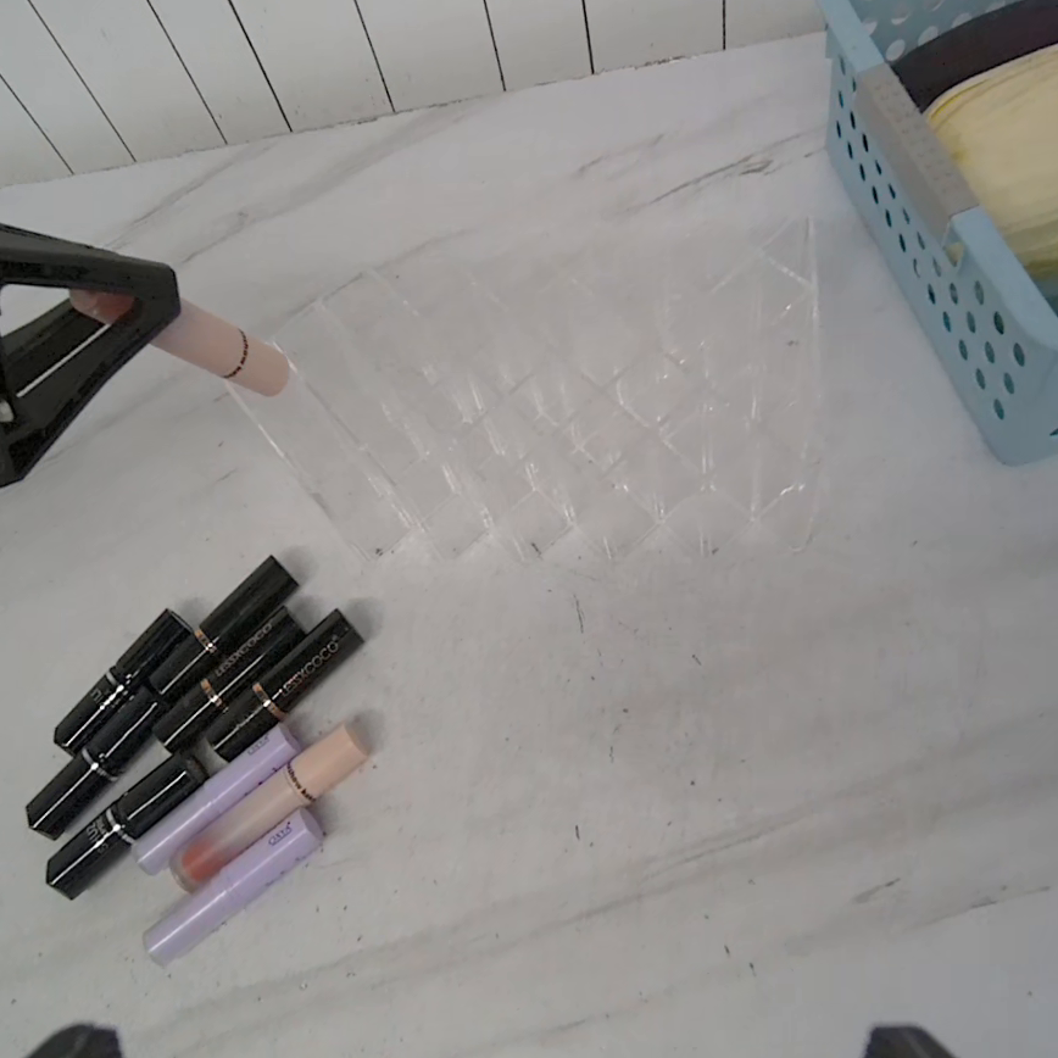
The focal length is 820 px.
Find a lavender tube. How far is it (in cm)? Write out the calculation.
Pixel: (290, 844)
Opposite edges: (149, 954), (316, 821)
Size in the image = √((316 - 149)² + (954 - 821)²) = 213 px
True size ≈ 8.5 cm
Depth = focal length × true size / size in the image = 820 × 8.5 / 213 = 32.7 cm
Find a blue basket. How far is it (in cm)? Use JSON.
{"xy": [1053, 386], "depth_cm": 28.0}
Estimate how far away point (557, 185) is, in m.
0.47
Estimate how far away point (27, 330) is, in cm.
21.6
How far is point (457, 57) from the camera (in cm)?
52.1
